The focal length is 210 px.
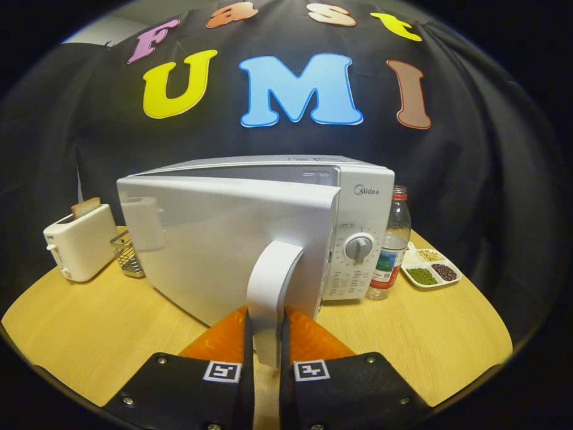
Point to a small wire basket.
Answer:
(128, 256)

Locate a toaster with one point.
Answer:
(79,249)

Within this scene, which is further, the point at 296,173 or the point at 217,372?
the point at 296,173

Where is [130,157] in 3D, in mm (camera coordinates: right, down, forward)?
(-561, -256, 575)

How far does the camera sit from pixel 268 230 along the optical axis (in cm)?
12.4

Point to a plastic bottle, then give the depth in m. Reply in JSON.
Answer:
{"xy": [393, 249], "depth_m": 0.279}

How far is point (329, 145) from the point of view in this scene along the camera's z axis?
0.55 metres

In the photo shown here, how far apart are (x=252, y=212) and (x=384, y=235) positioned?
0.21m

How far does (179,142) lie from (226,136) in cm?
16.6

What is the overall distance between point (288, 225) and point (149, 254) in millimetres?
240

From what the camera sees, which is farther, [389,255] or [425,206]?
[425,206]

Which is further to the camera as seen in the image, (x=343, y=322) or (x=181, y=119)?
(x=181, y=119)

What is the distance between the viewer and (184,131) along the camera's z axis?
0.56 m

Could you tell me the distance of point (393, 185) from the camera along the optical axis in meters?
0.23

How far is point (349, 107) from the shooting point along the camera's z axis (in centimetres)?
50.2

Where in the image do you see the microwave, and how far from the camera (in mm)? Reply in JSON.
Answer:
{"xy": [358, 199], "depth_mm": 236}

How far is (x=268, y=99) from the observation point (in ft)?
1.69

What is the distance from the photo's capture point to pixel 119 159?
57.4 cm

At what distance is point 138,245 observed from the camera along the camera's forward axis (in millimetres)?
265

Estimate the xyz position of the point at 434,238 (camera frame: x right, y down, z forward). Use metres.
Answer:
(0.543, 0.087, 0.613)

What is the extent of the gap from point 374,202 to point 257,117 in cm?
46.9
